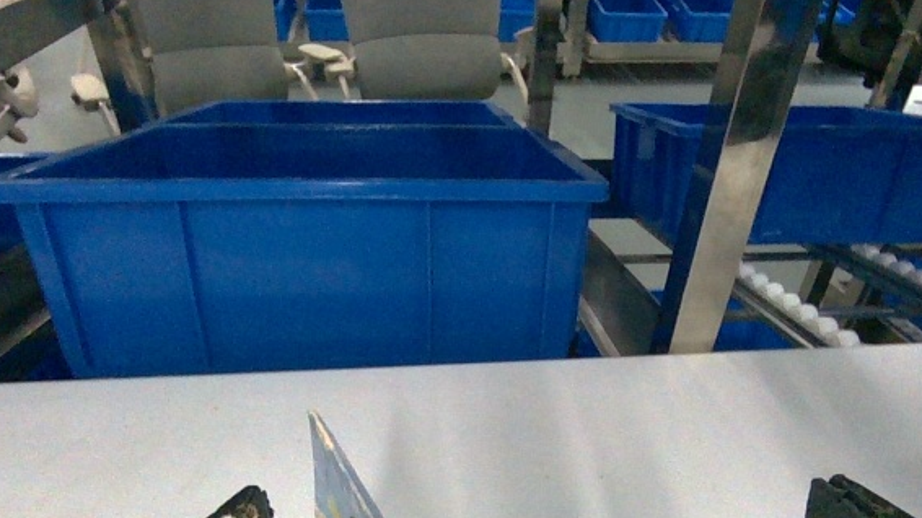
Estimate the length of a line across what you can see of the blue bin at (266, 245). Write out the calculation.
Real size ≈ 43.3 cm
Edge pixels: (33, 255), (586, 232)
Apparent size = √((586 − 33)² + (255 − 232)²) = 553 px
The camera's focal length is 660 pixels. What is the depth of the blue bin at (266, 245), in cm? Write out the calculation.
Depth = focal length × real size / apparent size = 660 × 43.3 / 553 = 51.7 cm
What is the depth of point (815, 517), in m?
0.108
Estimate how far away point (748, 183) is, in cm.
44.6
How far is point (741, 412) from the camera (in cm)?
48.3
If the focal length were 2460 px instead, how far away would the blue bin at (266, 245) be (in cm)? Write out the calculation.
Depth = focal length × real size / apparent size = 2460 × 43.3 / 553 = 192.6 cm
